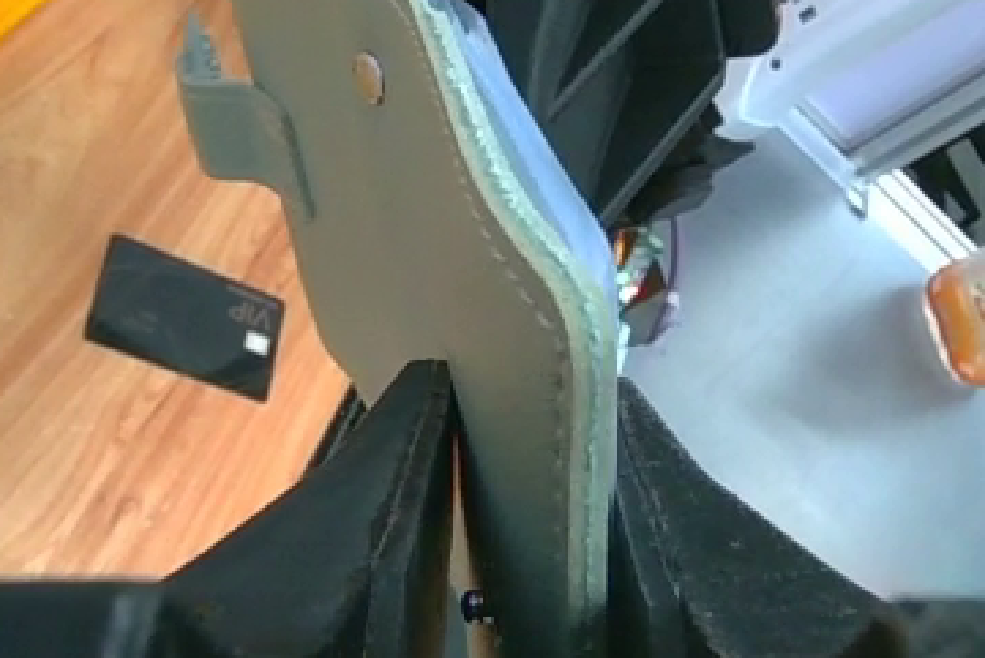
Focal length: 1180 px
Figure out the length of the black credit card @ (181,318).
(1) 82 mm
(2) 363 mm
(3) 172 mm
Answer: 1
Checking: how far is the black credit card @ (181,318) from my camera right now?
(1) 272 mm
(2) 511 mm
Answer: 2
